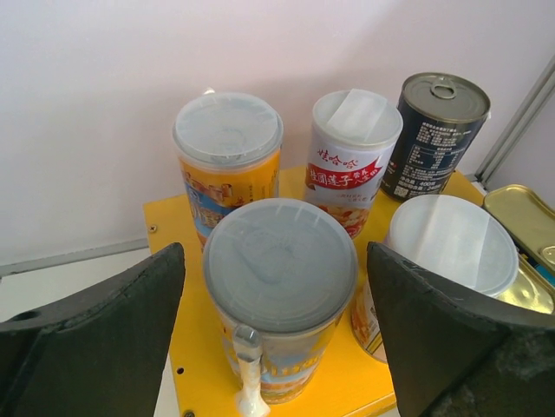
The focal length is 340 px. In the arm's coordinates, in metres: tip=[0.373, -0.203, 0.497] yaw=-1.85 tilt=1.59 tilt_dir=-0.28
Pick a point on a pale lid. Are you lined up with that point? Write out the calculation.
Pale lid: at (280, 265)
Where the gripper would land if lowered vertically: (275, 251)
Gap right in the picture: about 0.003 m
Gap up in the picture: about -0.010 m
Picture right, in the arm's axes = (cos(yaw), sin(yaw)) = (cos(-1.85), sin(-1.85)) = (-0.276, -0.961)
Picture up, in the arm's axes = (-sin(yaw), cos(yaw)) = (0.961, -0.276)
Move = gap right * picture right + gap up * picture up = 0.003 * (-0.276, -0.961) + (-0.010) * (0.961, -0.276) = (-0.010, 0.000) m
Goal = tip + move = (0.373, -0.203) + (-0.010, 0.000) = (0.363, -0.203) m
Length of the move = sqrt((-0.010)^2 + 0.000^2) = 0.010 m
Lined up (within 0.02 m)? 0.010 < 0.02, so yes
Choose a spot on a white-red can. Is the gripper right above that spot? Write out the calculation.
White-red can: at (357, 125)
Where the gripper would land if lowered vertically: (275, 251)
Gap right in the picture: about 0.059 m
Gap up in the picture: about 0.117 m
Picture right, in the arm's axes = (cos(yaw), sin(yaw)) = (cos(-1.85), sin(-1.85)) = (-0.276, -0.961)
Picture up, in the arm's axes = (-sin(yaw), cos(yaw)) = (0.961, -0.276)
Move = gap right * picture right + gap up * picture up = 0.059 * (-0.276, -0.961) + 0.117 * (0.961, -0.276) = (0.096, -0.089) m
Goal = tip + move = (0.373, -0.203) + (0.096, -0.089) = (0.469, -0.292) m
Length of the move = sqrt(0.096^2 + (-0.089)^2) = 0.131 m
Lined up (within 0.02 m)? 0.131 >= 0.02, so no
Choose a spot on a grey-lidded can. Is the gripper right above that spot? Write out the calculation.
Grey-lidded can: at (444, 109)
Where the gripper would land if lowered vertically: (275, 251)
Gap right in the picture: about 0.145 m
Gap up in the picture: about 0.166 m
Picture right, in the arm's axes = (cos(yaw), sin(yaw)) = (cos(-1.85), sin(-1.85)) = (-0.276, -0.961)
Picture up, in the arm's axes = (-sin(yaw), cos(yaw)) = (0.961, -0.276)
Move = gap right * picture right + gap up * picture up = 0.145 * (-0.276, -0.961) + 0.166 * (0.961, -0.276) = (0.120, -0.185) m
Goal = tip + move = (0.373, -0.203) + (0.120, -0.185) = (0.493, -0.388) m
Length of the move = sqrt(0.120^2 + (-0.185)^2) = 0.221 m
Lined up (within 0.02 m)? 0.221 >= 0.02, so no
